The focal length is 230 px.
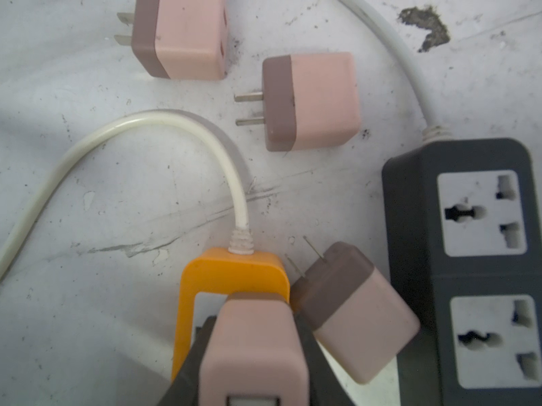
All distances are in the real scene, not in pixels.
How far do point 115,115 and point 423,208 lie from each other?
174 mm

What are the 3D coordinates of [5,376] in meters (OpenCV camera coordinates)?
(-0.154, 0.094, 0.122)

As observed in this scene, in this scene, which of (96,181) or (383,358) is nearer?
(383,358)

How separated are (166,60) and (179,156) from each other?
0.157ft

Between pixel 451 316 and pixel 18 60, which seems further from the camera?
pixel 18 60

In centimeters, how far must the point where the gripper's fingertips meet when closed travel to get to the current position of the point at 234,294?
1.4

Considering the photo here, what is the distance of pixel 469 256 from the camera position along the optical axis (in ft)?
0.347

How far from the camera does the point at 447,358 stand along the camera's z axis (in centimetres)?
10.3

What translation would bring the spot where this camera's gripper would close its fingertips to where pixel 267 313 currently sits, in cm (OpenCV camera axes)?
(0.8, -1.3, -1.8)

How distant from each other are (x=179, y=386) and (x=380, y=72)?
170 millimetres

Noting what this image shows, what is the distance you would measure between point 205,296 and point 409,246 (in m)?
0.099

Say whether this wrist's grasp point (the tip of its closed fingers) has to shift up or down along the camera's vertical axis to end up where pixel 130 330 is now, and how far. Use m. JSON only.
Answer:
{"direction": "down", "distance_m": 0.020}

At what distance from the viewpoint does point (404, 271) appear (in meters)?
0.121

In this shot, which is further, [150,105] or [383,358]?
[150,105]

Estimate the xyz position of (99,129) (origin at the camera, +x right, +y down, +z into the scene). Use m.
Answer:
(-0.106, -0.042, 0.131)

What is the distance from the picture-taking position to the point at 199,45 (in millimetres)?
111

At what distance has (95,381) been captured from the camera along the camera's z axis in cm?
12.4

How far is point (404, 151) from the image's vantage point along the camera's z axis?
0.139m

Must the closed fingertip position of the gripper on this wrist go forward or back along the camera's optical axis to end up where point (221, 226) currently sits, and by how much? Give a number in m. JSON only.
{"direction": "forward", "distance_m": 0.037}

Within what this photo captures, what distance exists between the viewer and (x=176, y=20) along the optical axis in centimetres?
11.1

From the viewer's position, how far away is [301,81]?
112 mm

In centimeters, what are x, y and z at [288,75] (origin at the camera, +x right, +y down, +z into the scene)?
(0.8, -5.9, 11.2)

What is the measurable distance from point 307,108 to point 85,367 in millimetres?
180

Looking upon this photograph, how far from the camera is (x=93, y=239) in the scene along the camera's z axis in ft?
0.422
